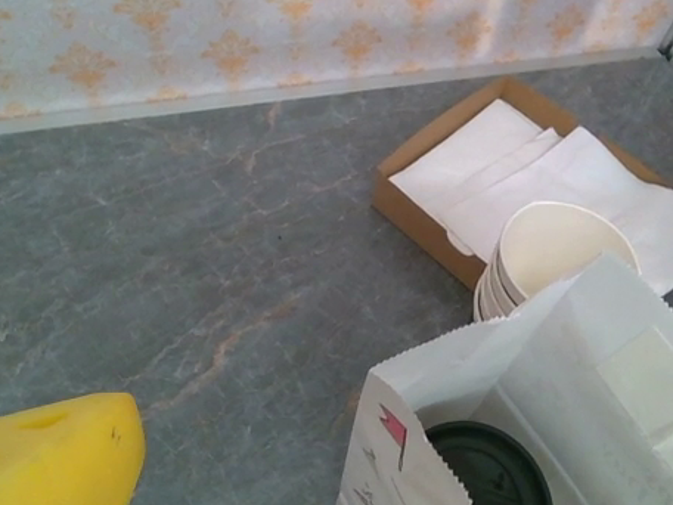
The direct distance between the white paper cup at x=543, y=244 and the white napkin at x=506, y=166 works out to 23.5 centimeters.
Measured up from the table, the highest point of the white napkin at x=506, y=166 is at 3.0 centimeters.
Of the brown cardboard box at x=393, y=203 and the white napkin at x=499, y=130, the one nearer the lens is the brown cardboard box.
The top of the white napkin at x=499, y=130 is 2.9 centimeters above the table.
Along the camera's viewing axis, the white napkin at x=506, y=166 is 60.2 centimeters out.
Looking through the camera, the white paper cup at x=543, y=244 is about 37.7 centimeters away.
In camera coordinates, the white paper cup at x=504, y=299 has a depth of 34.9 centimeters.
